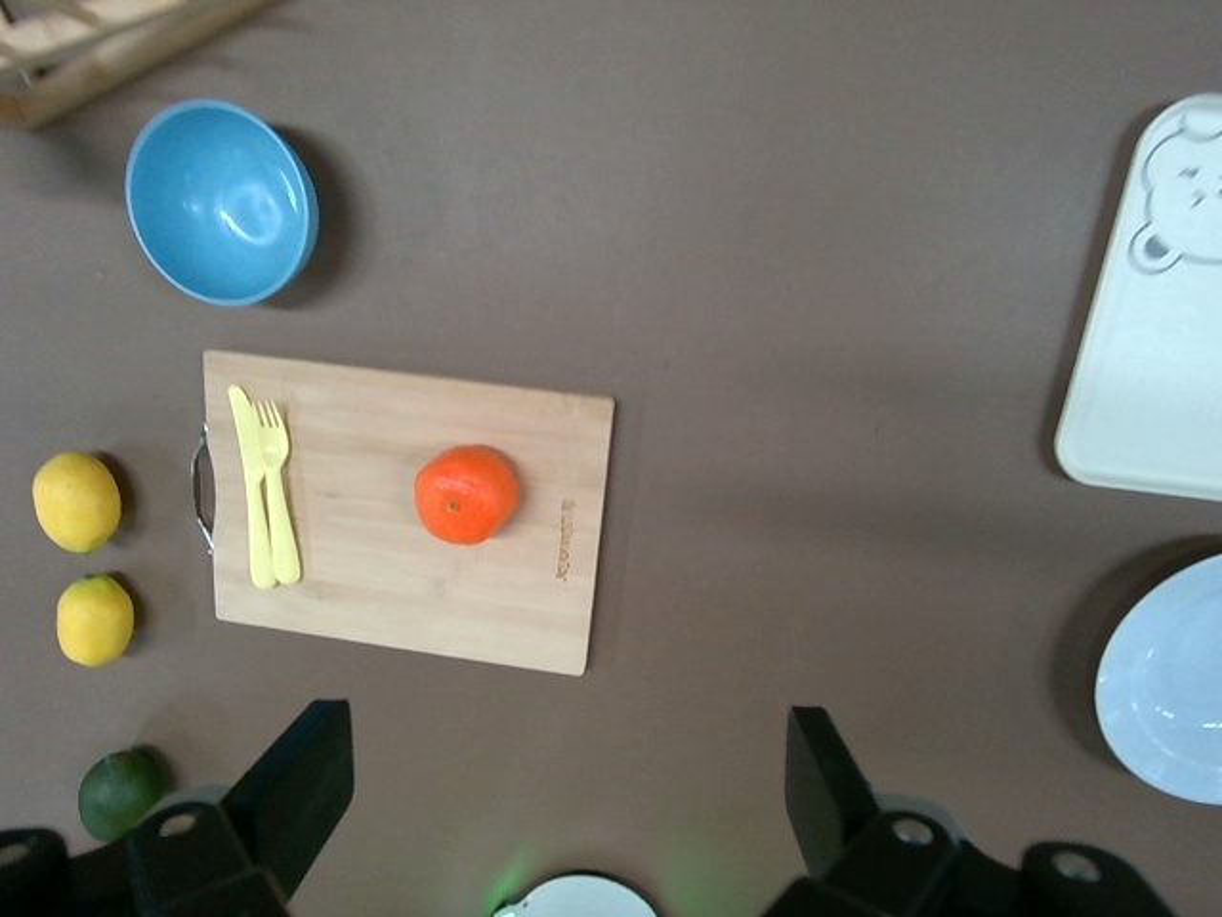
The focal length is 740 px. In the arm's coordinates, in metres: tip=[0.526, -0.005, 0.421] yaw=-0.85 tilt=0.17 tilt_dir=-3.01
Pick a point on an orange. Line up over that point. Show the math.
Orange: pixel (468, 486)
Spot straight below the gripper: (654, 422)
Error right in the image ≈ -0.131 m
Error up in the image ≈ -0.035 m
Image right, in the arm's axes = (cos(yaw), sin(yaw)) = (cos(-0.85), sin(-0.85)) = (0.660, -0.751)
Image up, in the arm's axes = (-sin(yaw), cos(yaw)) = (0.751, 0.660)
Move = error right × image right + error up × image up = -0.131 × (0.660, -0.751) + (-0.035) × (0.751, 0.660) = (-0.113, 0.075) m
Target = tip + move = (0.526, -0.005) + (-0.113, 0.075) = (0.413, 0.070) m
Distance to move = √((-0.113)² + 0.075²) = 0.136 m
Lined up before the move (within 0.02 m)? 0.136 ≥ 0.02, so no
